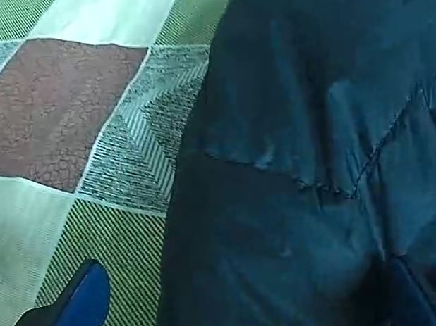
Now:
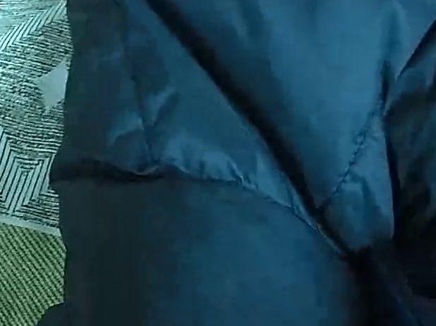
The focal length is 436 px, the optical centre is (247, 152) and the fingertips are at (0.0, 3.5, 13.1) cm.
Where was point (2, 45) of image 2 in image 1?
[158, 93]
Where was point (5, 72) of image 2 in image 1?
[164, 113]
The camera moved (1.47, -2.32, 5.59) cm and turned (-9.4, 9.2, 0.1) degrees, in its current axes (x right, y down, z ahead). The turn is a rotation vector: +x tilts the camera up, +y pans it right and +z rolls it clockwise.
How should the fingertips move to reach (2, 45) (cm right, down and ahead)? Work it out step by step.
Match in image 1: (158, 93)
Lens distortion: too large to triangulate
Depth ≈ 14.7 cm
Right of the camera ≈ -9.6 cm
Down from the camera ≈ -4.2 cm
From the fingertips = (right, down, depth) - fingertips = (-9.6, -4.2, 14.7) - (0.0, 3.5, 13.1) = (-9.6, -7.7, 1.6) cm
Between the fingers? no
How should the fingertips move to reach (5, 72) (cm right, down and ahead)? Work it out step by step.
Match in image 1: (164, 113)
Lens distortion: too large to triangulate
Depth ≈ 14.2 cm
Right of the camera ≈ -9.0 cm
Down from the camera ≈ -3.0 cm
From the fingertips = (right, down, depth) - fingertips = (-9.0, -3.0, 14.2) - (0.0, 3.5, 13.1) = (-9.0, -6.5, 1.1) cm
Between the fingers? no
